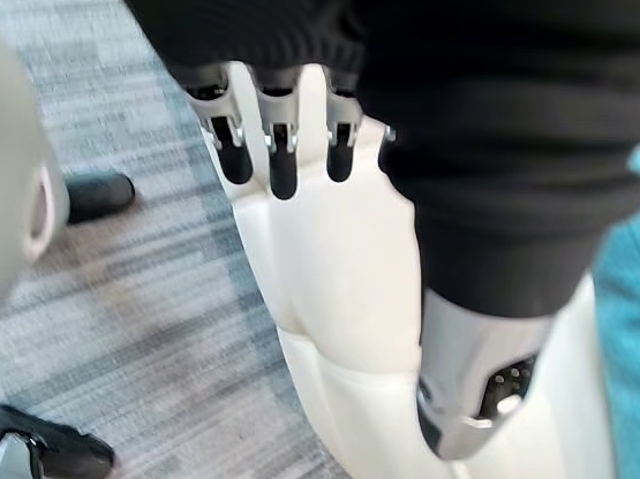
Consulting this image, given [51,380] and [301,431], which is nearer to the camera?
[51,380]

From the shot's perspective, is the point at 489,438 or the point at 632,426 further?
the point at 632,426

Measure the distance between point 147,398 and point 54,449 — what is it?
125 mm

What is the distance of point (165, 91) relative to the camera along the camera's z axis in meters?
0.595

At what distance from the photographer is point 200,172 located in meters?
0.612

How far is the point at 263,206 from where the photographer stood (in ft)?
1.330

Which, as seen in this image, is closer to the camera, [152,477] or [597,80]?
[597,80]

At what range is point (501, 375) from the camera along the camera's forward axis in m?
0.064

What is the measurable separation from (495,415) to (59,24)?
730mm

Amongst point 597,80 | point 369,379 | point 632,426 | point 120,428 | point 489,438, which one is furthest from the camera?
point 120,428

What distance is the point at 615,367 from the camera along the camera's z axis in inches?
9.65

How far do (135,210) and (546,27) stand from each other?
615 mm

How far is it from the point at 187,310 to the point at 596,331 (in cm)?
54.3

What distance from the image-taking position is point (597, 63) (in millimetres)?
43

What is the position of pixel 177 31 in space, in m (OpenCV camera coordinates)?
(-0.027, -0.040, 0.068)

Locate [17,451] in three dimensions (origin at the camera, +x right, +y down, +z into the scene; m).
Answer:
(-0.384, 0.271, 0.436)

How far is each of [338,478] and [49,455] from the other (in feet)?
1.633

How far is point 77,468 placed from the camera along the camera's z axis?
48.8 centimetres

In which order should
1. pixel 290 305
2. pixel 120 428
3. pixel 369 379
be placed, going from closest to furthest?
pixel 369 379
pixel 290 305
pixel 120 428

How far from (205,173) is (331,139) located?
506mm

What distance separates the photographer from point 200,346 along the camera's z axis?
592 mm

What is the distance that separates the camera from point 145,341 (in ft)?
1.831

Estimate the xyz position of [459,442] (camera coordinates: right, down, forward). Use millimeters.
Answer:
(30, 44, 75)
